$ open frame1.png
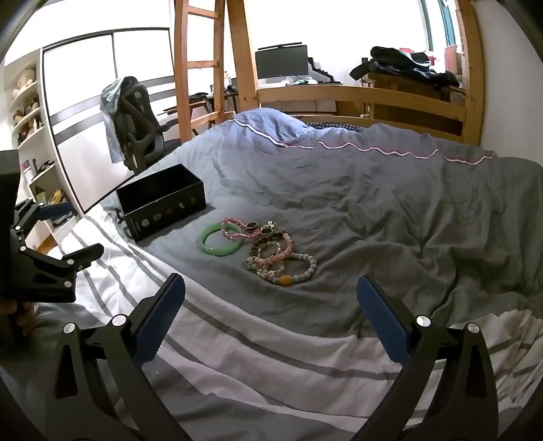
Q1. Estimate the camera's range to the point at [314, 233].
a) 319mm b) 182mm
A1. a) 319mm

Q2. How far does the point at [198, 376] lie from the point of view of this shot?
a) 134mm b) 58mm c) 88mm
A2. a) 134mm

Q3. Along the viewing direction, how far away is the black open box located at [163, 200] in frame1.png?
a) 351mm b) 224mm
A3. a) 351mm

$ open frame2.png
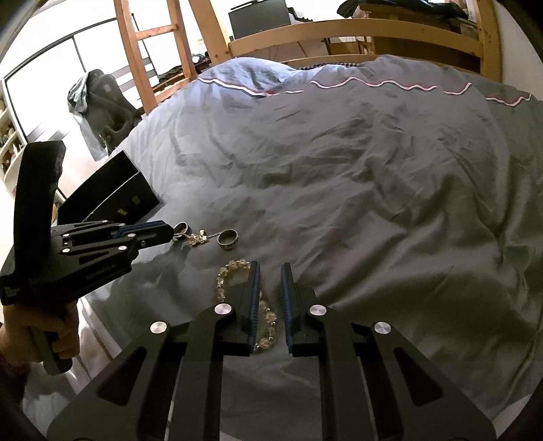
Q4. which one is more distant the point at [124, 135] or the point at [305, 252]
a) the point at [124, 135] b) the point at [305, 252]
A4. a) the point at [124, 135]

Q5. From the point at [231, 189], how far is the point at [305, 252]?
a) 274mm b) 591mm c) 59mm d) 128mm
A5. d) 128mm

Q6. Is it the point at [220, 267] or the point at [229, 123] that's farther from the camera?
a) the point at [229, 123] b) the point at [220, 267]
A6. a) the point at [229, 123]

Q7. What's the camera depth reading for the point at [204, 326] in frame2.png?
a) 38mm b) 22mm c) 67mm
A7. c) 67mm

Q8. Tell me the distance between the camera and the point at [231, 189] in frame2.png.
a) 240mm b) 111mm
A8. a) 240mm

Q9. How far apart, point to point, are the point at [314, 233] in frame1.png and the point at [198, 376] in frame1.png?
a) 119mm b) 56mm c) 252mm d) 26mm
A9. c) 252mm

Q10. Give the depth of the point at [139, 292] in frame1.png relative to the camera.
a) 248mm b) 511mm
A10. a) 248mm

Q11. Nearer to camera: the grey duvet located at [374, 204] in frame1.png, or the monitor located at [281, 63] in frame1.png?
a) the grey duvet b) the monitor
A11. a) the grey duvet

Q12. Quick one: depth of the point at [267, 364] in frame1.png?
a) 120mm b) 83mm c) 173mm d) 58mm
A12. c) 173mm

